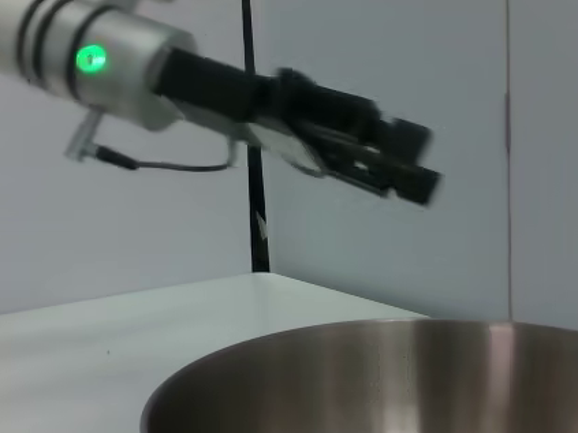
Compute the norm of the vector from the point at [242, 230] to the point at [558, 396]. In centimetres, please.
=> 66.8cm.
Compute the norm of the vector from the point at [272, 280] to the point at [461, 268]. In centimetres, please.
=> 29.9cm.
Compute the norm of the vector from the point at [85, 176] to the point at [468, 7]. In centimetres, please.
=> 43.9cm.
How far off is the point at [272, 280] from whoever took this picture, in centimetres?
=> 98.5cm.
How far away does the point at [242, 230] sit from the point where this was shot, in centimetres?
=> 101.5cm.
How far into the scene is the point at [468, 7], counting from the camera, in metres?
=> 0.687m.
